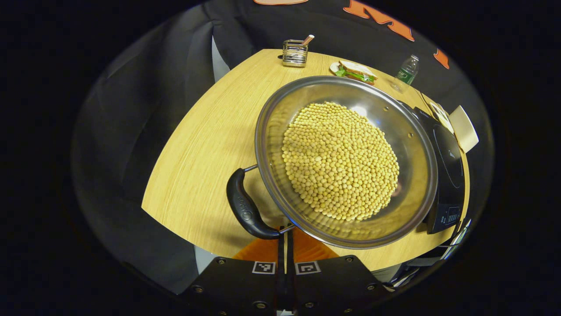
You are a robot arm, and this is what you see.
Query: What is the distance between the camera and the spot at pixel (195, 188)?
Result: 155 mm
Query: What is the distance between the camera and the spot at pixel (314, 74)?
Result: 284 mm
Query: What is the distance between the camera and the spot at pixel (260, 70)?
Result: 302 mm
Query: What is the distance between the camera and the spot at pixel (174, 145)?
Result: 187 mm
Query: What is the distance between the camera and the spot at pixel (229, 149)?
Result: 182 mm
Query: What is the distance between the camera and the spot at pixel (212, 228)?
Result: 132 mm
